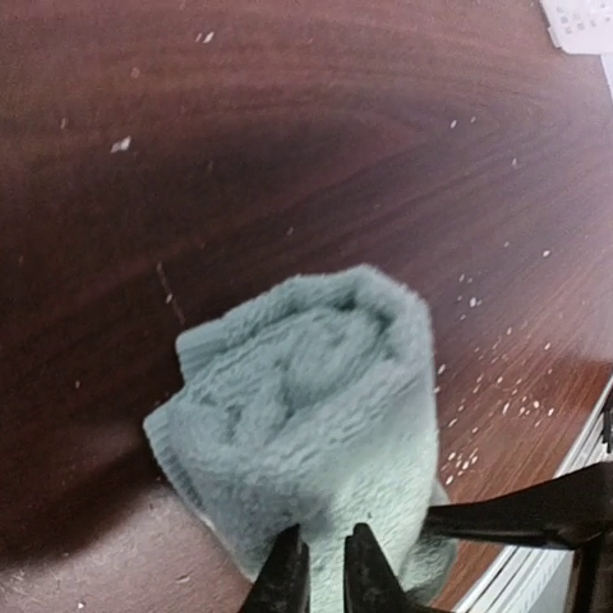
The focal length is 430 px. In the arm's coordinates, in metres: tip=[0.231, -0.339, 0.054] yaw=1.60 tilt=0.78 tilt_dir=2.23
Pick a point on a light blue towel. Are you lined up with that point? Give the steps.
Light blue towel: at (302, 418)
Going straight down, the gripper lands at: (236, 484)
Offset right in the picture ≈ -0.009 m (measured in the arm's xy plane; from this camera angle, the point appears right of the landing spot)
Offset up in the picture ≈ 0.033 m
Picture right, in the arm's axes = (cos(yaw), sin(yaw)) = (cos(1.60), sin(1.60)) = (-0.029, 1.000)
Picture up, in the arm's axes = (-sin(yaw), cos(yaw)) = (-1.000, -0.029)
Move = offset right × picture right + offset up × picture up = -0.009 × (-0.029, 1.000) + 0.033 × (-1.000, -0.029) = (-0.033, -0.010) m
Goal = tip + move = (0.231, -0.339) + (-0.033, -0.010) = (0.198, -0.349) m
Distance to move = √((-0.033)² + (-0.010)²) = 0.034 m
Lined up (within 0.02 m)? 0.034 ≥ 0.02, so no
